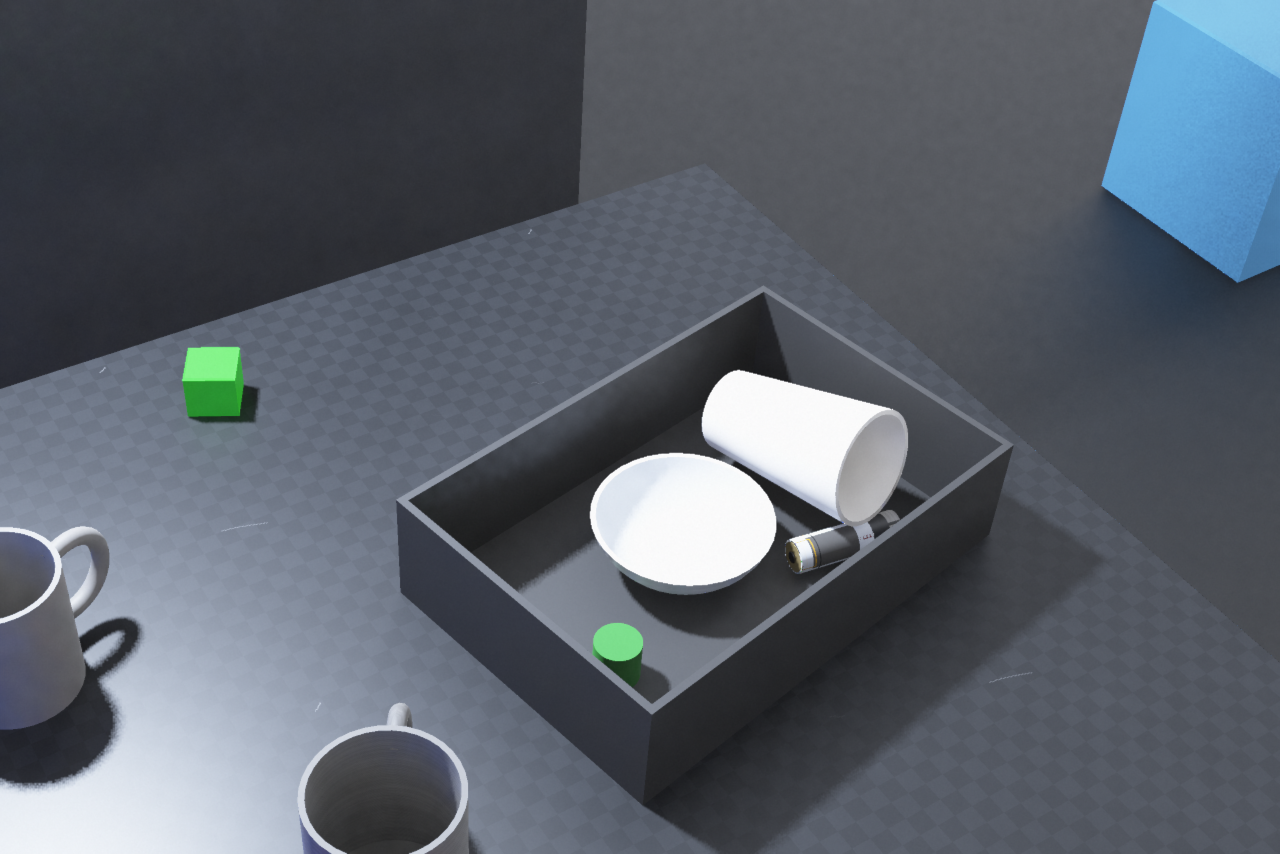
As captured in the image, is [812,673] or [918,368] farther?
[918,368]

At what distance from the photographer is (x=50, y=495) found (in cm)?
105.2

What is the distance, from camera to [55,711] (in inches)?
36.58

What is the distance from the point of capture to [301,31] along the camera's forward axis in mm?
1320

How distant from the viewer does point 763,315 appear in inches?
44.53

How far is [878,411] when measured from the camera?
1.011m

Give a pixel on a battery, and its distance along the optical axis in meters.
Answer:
(835, 543), 1.030 meters

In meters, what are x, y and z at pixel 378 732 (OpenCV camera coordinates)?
(-0.123, 0.144, 0.822)

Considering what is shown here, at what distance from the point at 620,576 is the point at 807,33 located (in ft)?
7.599

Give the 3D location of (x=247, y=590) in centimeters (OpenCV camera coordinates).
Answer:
(-22.6, 9.4, 100.4)

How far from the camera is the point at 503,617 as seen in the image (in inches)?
36.59

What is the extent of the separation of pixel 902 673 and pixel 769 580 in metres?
0.097

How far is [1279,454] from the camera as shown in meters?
2.389

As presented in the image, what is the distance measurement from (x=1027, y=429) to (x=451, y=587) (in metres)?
1.574

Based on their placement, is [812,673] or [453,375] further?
[453,375]

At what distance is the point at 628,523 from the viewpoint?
1.048 m

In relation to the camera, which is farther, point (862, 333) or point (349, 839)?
point (862, 333)

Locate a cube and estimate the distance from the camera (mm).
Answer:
(213, 382), 1092 mm

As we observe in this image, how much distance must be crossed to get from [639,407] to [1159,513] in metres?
1.388
